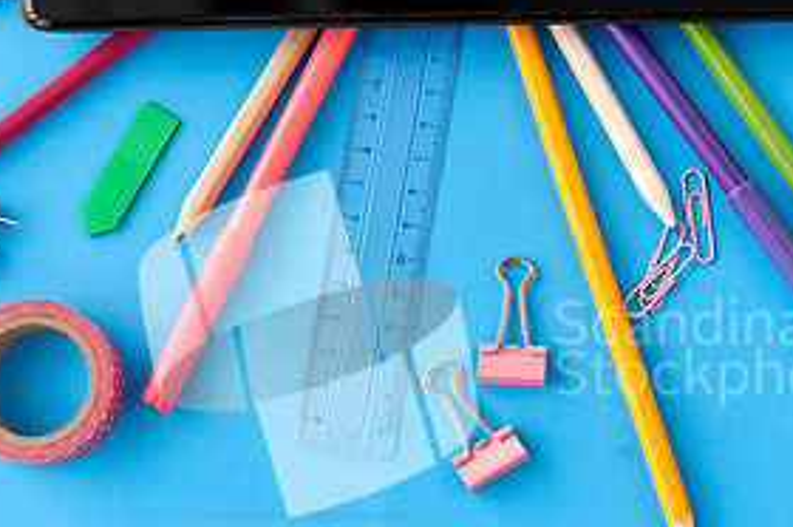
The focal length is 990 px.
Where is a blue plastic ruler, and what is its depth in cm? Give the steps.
Location: (380, 242)
Edge pixels: (341, 451), (414, 32)
Apparent span = sqrt((414 - 341)^2 + (451 - 32)^2) = 425 px
Actual span ≈ 11.4 cm
Depth = focal length * actual span / apparent span = 990 * 11.4 / 425 = 26.6 cm
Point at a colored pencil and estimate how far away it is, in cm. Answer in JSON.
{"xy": [604, 293], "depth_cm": 25.7}
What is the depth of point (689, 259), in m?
0.264
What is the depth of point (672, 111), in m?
0.261
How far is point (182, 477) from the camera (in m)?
0.264
